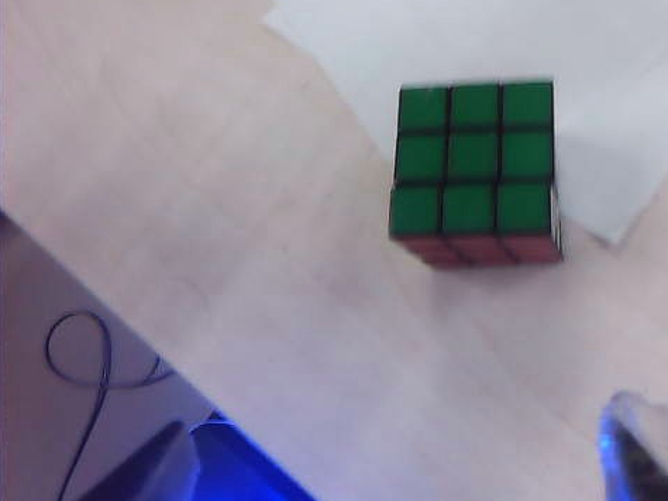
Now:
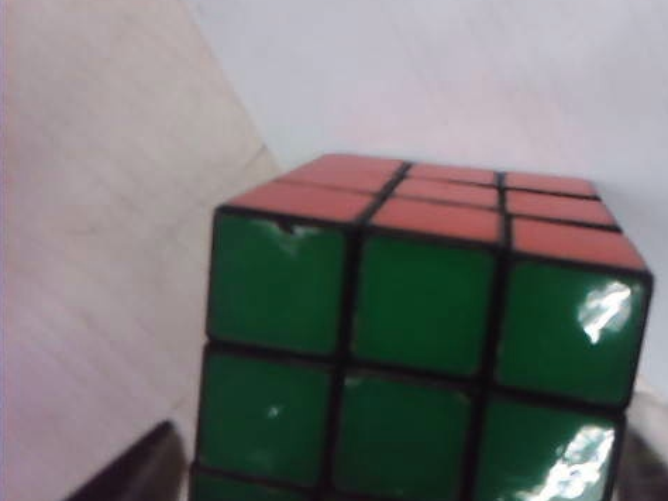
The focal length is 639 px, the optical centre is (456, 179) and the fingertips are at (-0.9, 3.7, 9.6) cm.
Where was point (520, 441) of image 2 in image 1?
[515, 144]
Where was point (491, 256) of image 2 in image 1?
[492, 86]
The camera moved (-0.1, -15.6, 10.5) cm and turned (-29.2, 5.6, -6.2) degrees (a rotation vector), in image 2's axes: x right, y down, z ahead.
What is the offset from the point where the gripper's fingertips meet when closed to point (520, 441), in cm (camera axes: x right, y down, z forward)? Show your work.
Match in image 1: (515, 144)
Lens distortion: small
With the camera's turn undone = (515, 144) rotated by (29.2, -5.6, 6.2) degrees = (480, -219)
Disparity in y = -219 − 441 = -660 px
Pixels from centre = -219 − 179 = -398 px
Depth = (focal length × move down − pixels from centre × move ahead) / disparity = (639 × (-15.6) − (-398) × 10.5) / (-660) = (-9968.4 − (-4179)) / (-660) = -5789.4 / (-660) = 8.8 cm
Right of the camera = (x − centre x) × depth / focal length = (520 − 456) × 8.8 / 639 = 0.9 cm
Down from the camera = (y − centre y) × depth / focal length = (441 − 179) × 8.8 / 639 = 3.6 cm
From the fingertips = (right, down, depth) − fingertips = (0.9, 3.6, 8.8) − (-0.9, 3.7, 9.6) = (1.8, -0.1, -0.8) cm
Between the fingers? yes
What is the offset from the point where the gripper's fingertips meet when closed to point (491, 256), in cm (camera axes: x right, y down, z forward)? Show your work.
Match in image 1: (492, 86)
Lens distortion: small
With the camera's turn undone = (492, 86) rotated by (29.2, -5.6, 6.2) degrees = (462, -307)
Disparity in y = -307 − 256 = -563 px
Pixels from centre = -307 − 179 = -486 px
Depth = (focal length × move down − pixels from centre × move ahead) / disparity = (639 × (-15.6) − (-486) × 10.5) / (-563) = (-9968.4 − (-5103)) / (-563) = -4865.4 / (-563) = 8.6 cm
Right of the camera = (x − centre x) × depth / focal length = (491 − 456) × 8.6 / 639 = 0.5 cm
Down from the camera = (y − centre y) × depth / focal length = (256 − 179) × 8.6 / 639 = 1.0 cm
From the fingertips = (right, down, depth) − fingertips = (0.5, 1.0, 8.6) − (-0.9, 3.7, 9.6) = (1.4, -2.7, -1.0) cm
Between the fingers? no
